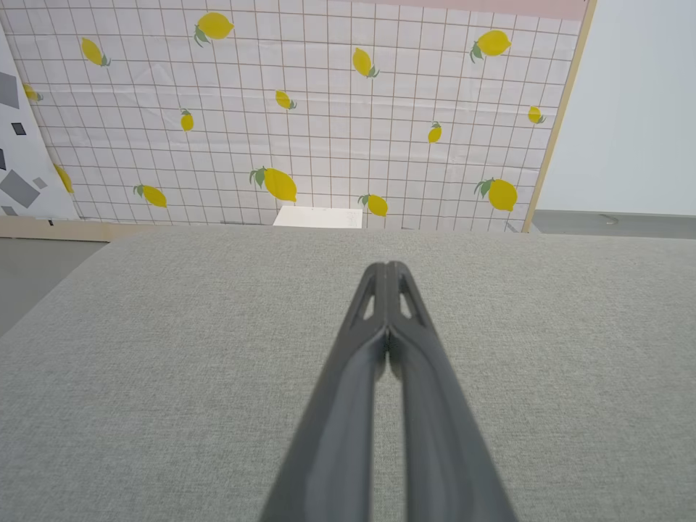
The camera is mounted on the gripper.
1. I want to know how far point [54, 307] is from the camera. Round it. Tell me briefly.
The image puts point [54, 307] at a depth of 35 cm.
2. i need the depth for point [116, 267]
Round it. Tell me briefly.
The camera depth at point [116, 267] is 40 cm.
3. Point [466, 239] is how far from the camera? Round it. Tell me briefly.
Measured from the camera, point [466, 239] is 43 cm away.
